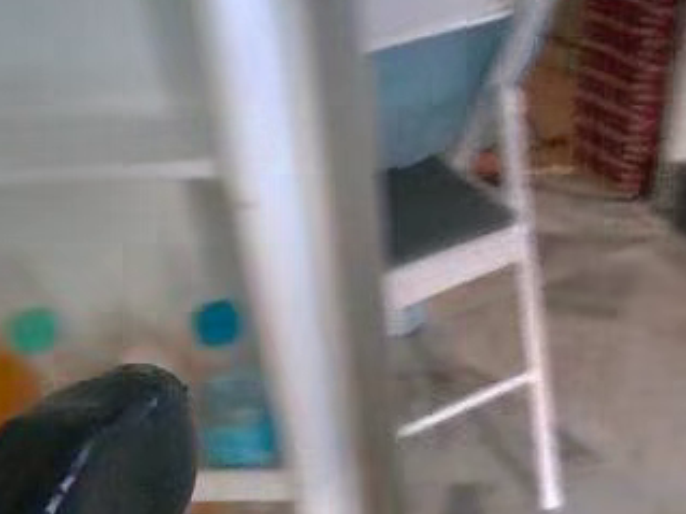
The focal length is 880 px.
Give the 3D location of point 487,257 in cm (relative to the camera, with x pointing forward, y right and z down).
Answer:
(84.3, 13.9, 0.1)

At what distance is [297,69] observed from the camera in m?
0.473

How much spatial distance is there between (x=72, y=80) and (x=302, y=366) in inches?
8.03

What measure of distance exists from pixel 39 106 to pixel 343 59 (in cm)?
17.1

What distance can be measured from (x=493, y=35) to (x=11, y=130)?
0.457 meters

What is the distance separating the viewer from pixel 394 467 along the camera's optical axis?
0.650 meters

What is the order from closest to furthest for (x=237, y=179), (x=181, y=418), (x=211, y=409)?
1. (x=181, y=418)
2. (x=237, y=179)
3. (x=211, y=409)

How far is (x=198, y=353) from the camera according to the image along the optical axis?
0.542m

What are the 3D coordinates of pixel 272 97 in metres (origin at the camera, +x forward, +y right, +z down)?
(0.457, -0.035, -0.080)

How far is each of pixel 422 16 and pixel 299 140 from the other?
0.274 meters

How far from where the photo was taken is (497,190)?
3.154 ft

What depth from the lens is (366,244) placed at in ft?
1.780

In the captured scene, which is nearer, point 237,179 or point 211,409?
point 237,179

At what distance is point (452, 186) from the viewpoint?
2.943ft

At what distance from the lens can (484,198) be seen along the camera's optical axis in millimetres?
877

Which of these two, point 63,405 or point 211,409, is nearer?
point 63,405

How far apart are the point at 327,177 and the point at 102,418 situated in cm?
43.9

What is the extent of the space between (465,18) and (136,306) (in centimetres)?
37.4

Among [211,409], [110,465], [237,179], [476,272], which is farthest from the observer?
[476,272]

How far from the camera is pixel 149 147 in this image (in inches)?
18.41

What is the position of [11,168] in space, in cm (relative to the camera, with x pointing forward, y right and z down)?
(46.7, -16.9, -4.4)

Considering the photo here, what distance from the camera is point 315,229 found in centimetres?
51.7
